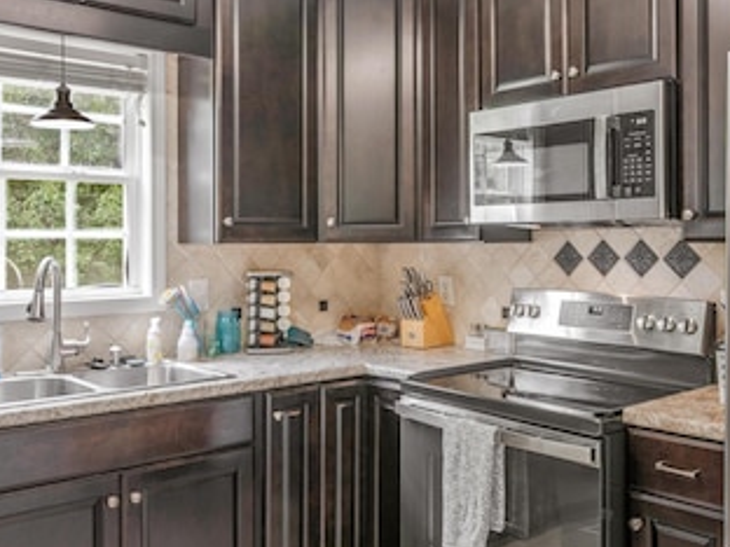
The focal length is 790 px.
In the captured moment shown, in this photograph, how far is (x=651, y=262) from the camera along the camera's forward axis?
278 cm

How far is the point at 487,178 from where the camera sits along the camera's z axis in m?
2.83

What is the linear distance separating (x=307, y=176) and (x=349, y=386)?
2.77ft

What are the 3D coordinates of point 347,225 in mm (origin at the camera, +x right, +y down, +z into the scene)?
(-75, -193, 3149)

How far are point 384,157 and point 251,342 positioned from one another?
923 mm

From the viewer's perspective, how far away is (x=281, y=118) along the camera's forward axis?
3024 millimetres

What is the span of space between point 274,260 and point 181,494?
1.22 m

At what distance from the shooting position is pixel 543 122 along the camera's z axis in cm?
263

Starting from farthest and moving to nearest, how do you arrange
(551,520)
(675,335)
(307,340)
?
(307,340), (675,335), (551,520)

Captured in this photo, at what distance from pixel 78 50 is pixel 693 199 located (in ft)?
7.05

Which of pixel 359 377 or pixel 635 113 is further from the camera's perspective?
pixel 359 377

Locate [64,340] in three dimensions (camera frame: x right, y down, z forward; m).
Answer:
(-1.08, 0.24, 2.77)

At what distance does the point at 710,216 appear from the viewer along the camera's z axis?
230 centimetres

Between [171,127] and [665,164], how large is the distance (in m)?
1.80

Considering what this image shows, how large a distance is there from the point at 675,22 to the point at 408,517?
1.75 m

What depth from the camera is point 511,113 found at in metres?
2.74

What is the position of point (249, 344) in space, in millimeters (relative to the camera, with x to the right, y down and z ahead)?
(-478, 290, 3210)

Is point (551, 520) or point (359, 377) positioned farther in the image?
point (359, 377)

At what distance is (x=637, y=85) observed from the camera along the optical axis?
7.85 ft

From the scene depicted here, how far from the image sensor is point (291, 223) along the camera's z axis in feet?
10.0

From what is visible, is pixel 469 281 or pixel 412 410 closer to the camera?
pixel 412 410

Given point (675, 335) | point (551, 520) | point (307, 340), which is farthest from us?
point (307, 340)

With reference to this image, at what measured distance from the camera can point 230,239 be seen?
2907mm
